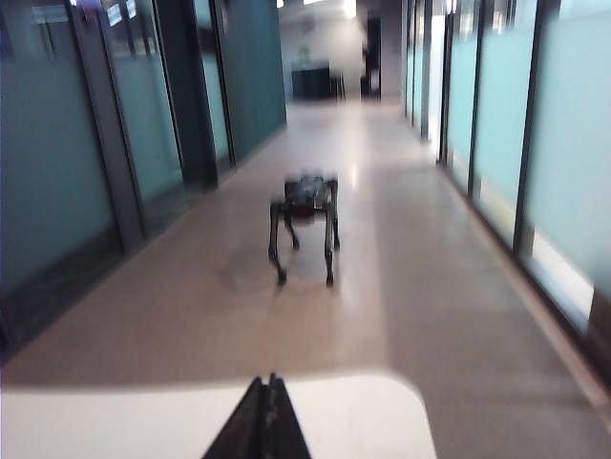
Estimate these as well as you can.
[request] Verify: the spot at pixel (279, 115) has smaller depth from the camera than the spot at pixel (412, 177). Reply YES or NO.
[reply] NO
[request] Verify: the spot at pixel (218, 49) has smaller depth from the camera than the spot at pixel (379, 291). Reply YES or NO.
[reply] NO
[request] Verify: the spot at pixel (408, 299) has smaller depth from the camera than the spot at pixel (568, 415). Reply YES or NO.
[reply] NO
[request] what depth is the spot at pixel (441, 74) at
[m] Round it.
[reply] 3.3 m
[request] Roughly how far is the spot at pixel (218, 49) from the spot at pixel (408, 299) in the actual scene? [m] Round it.
[reply] 2.6 m
